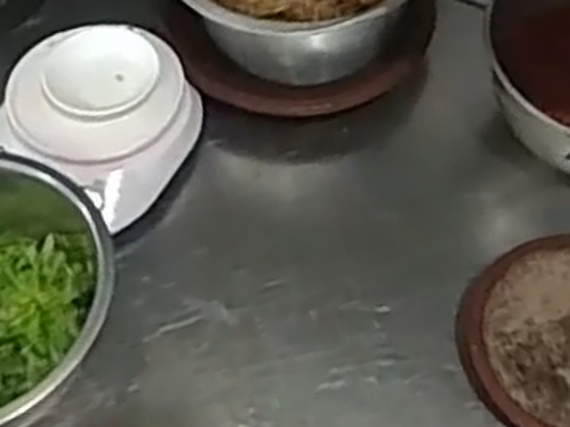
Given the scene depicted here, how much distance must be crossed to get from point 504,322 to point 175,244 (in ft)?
0.865

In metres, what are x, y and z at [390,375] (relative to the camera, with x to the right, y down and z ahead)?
(0.077, 0.117, 0.717)

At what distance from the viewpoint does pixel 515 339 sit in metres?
0.718

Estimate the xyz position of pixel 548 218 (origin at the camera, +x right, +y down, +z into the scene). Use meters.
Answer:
(0.229, 0.005, 0.844)

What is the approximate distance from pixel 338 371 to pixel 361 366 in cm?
1.8

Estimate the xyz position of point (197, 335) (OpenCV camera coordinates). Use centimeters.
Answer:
(-6.5, 9.1, 75.1)

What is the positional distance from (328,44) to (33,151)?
10.16 inches

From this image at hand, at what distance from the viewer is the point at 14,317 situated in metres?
0.715

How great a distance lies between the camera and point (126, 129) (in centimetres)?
78.8

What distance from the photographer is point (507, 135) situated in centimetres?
80.5

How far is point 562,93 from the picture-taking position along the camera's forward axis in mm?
816

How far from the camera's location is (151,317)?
75.0cm

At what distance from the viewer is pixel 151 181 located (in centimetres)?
80.2

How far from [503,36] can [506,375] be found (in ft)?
0.944

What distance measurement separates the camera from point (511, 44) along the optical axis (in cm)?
81.1

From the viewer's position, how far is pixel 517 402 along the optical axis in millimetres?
676
